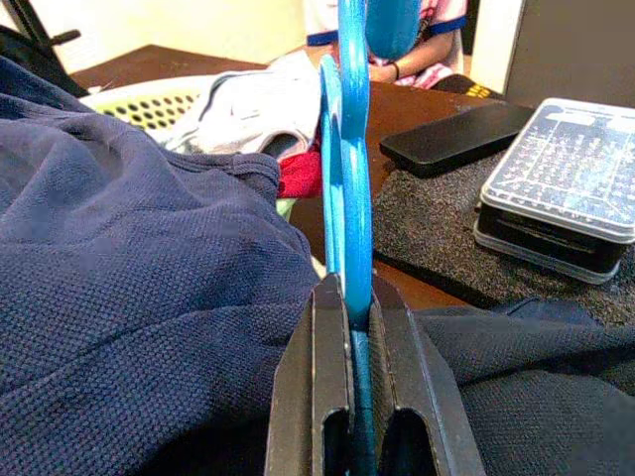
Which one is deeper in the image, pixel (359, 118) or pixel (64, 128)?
Pixel (64, 128)

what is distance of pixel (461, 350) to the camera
Around 13.8cm

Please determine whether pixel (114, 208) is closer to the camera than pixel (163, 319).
No

